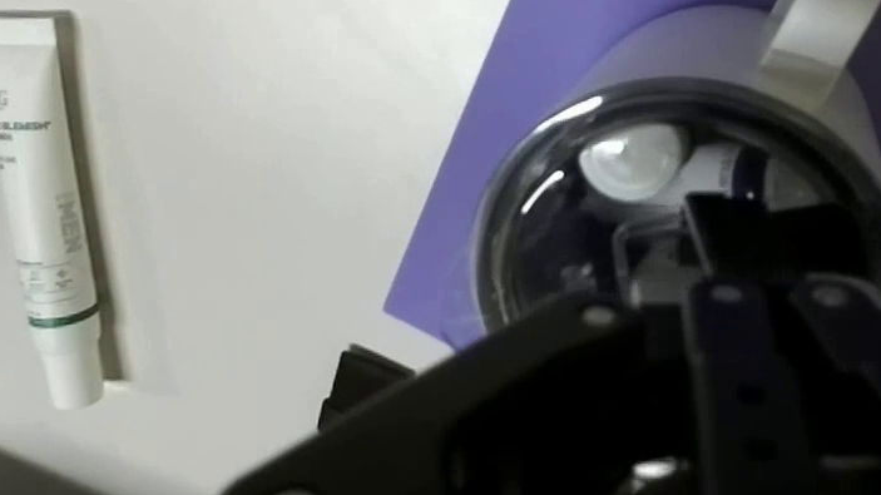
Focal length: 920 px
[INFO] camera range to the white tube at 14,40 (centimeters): 31.1
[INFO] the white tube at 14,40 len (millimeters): 143
